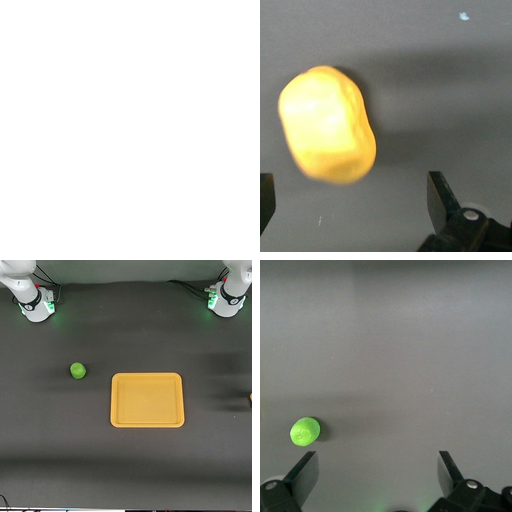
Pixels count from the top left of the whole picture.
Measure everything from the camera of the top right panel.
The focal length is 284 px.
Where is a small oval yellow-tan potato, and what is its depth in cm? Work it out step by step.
Location: (327, 124)
Opposite edges: (309, 69), (343, 183)
Apparent span = sqrt((343 - 309)**2 + (183 - 69)**2) = 119 px
Actual span ~ 8.6 cm
Distance = focal length * actual span / apparent span = 284 * 8.6 / 119 = 20.5 cm
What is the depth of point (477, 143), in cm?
23.7
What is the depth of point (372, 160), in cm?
20.5
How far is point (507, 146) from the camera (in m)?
0.238
